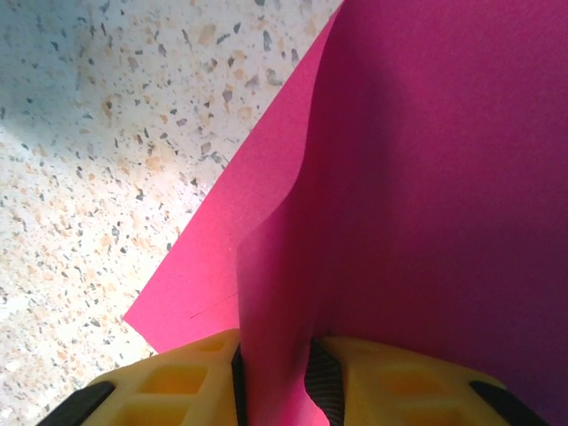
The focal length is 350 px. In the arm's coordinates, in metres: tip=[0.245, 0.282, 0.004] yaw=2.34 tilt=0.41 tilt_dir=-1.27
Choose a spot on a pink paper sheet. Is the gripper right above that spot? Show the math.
Pink paper sheet: pixel (417, 234)
Going straight down, the gripper lands at: (290, 345)
Gap right in the picture ≈ 0.029 m
Gap up in the picture ≈ 0.034 m
Picture right, in the arm's axes = (cos(yaw), sin(yaw)) = (cos(2.34), sin(2.34)) = (-0.696, 0.718)
Picture up, in the arm's axes = (-sin(yaw), cos(yaw)) = (-0.718, -0.696)
Move = gap right × picture right + gap up × picture up = 0.029 × (-0.696, 0.718) + 0.034 × (-0.718, -0.696) = (-0.045, -0.003) m
Goal = tip + move = (0.245, 0.282) + (-0.045, -0.003) = (0.200, 0.279) m
Distance to move = √((-0.045)² + (-0.003)²) = 0.045 m
Lined up (within 0.02 m)? 0.045 ≥ 0.02, so no
